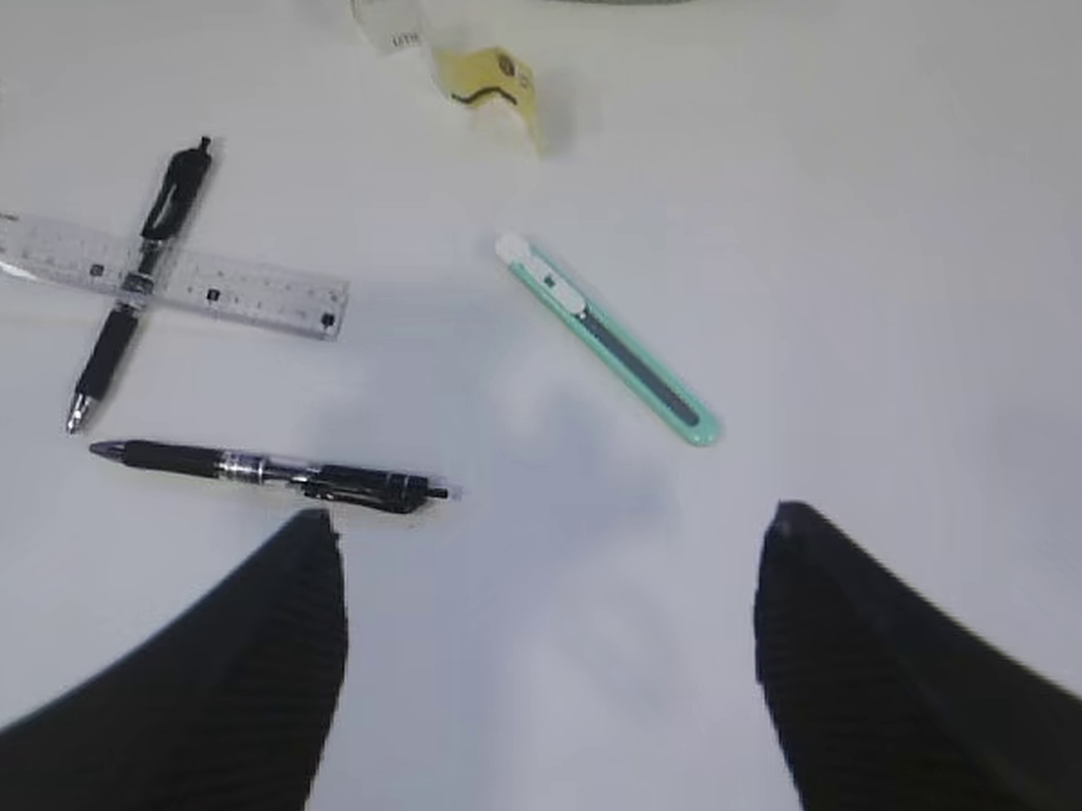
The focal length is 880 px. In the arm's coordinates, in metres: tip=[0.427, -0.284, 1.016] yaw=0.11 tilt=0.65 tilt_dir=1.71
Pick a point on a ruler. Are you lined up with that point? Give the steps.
Ruler: at (22, 246)
Going straight down, the gripper lands at: (546, 540)
Error right in the picture ≈ -0.234 m
Error up in the picture ≈ 0.130 m
Picture right, in the arm's axes = (cos(yaw), sin(yaw)) = (cos(0.11), sin(0.11)) = (0.994, 0.110)
Picture up, in the arm's axes = (-sin(yaw), cos(yaw)) = (-0.110, 0.994)
Move = error right × picture right + error up × picture up = -0.234 × (0.994, 0.110) + 0.130 × (-0.110, 0.994) = (-0.247, 0.103) m
Target = tip + move = (0.427, -0.284) + (-0.247, 0.103) = (0.180, -0.181) m
Distance to move = √((-0.247)² + 0.103²) = 0.268 m
Lined up (within 0.02 m)? 0.268 ≥ 0.02, so no
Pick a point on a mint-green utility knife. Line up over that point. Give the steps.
Mint-green utility knife: at (651, 381)
Going straight down, the gripper lands at: (546, 540)
Error right in the picture ≈ 0.044 m
Error up in the picture ≈ 0.065 m
Picture right, in the arm's axes = (cos(yaw), sin(yaw)) = (cos(0.11), sin(0.11)) = (0.994, 0.110)
Picture up, in the arm's axes = (-sin(yaw), cos(yaw)) = (-0.110, 0.994)
Move = error right × picture right + error up × picture up = 0.044 × (0.994, 0.110) + 0.065 × (-0.110, 0.994) = (0.037, 0.069) m
Target = tip + move = (0.427, -0.284) + (0.037, 0.069) = (0.464, -0.215) m
Distance to move = √(0.037² + 0.069²) = 0.078 m
Lined up to begin with (within 0.02 m)? 0.078 ≥ 0.02, so no
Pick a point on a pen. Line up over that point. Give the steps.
Pen: at (186, 172)
Going straight down, the gripper lands at: (546, 540)
Error right in the picture ≈ -0.164 m
Error up in the picture ≈ 0.166 m
Picture right, in the arm's axes = (cos(yaw), sin(yaw)) = (cos(0.11), sin(0.11)) = (0.994, 0.110)
Picture up, in the arm's axes = (-sin(yaw), cos(yaw)) = (-0.110, 0.994)
Move = error right × picture right + error up × picture up = -0.164 × (0.994, 0.110) + 0.166 × (-0.110, 0.994) = (-0.181, 0.147) m
Target = tip + move = (0.427, -0.284) + (-0.181, 0.147) = (0.246, -0.137) m
Distance to move = √((-0.181)² + 0.147²) = 0.233 m
Lined up to begin with (within 0.02 m)? 0.233 ≥ 0.02, so no
